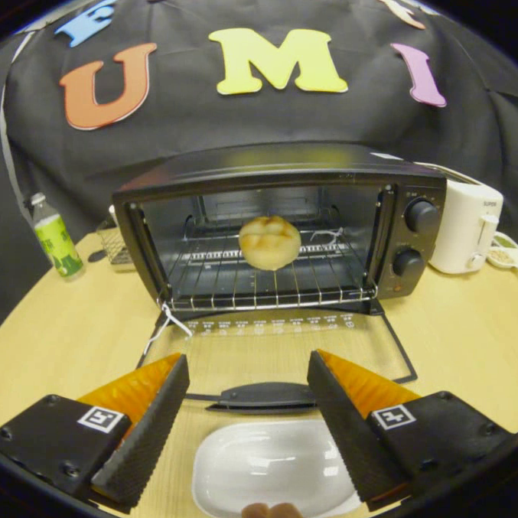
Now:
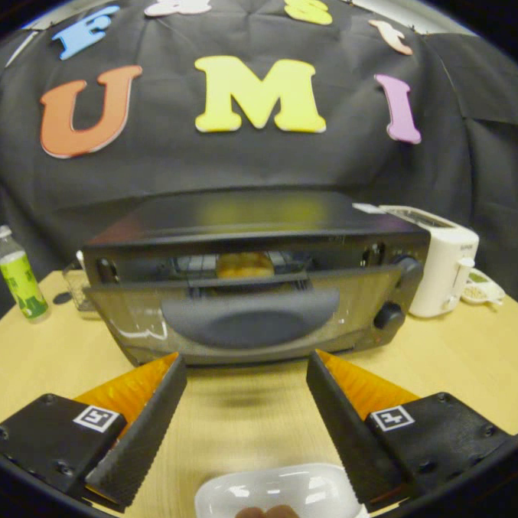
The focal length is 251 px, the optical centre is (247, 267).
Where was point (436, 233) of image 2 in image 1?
[456, 185]
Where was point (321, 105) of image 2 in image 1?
[341, 69]
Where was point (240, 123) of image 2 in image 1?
[261, 85]
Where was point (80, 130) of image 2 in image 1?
[104, 103]
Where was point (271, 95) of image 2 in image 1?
[289, 60]
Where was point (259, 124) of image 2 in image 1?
[279, 85]
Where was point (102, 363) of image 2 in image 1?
[132, 313]
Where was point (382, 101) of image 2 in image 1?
[402, 66]
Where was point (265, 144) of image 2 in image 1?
[287, 105]
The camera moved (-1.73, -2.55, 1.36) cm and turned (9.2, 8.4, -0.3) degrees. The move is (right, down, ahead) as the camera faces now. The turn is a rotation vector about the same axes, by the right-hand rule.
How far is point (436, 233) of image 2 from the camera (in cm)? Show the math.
Same point in image 1: (456, 185)
Lens distortion: too large to triangulate
Depth by eye ≈ 25.8 cm
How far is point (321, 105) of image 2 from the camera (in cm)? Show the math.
Same point in image 1: (341, 69)
Lens distortion: too large to triangulate
Depth by eye ≈ 50.7 cm
